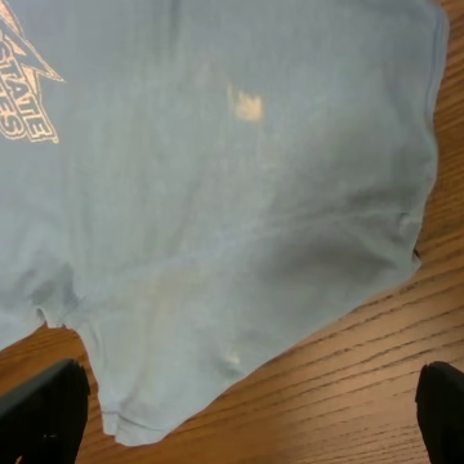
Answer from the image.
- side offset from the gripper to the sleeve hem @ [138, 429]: 7.5 centimetres left
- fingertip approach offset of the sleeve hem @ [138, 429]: 12.3 centimetres
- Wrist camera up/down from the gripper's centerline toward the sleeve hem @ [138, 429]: down
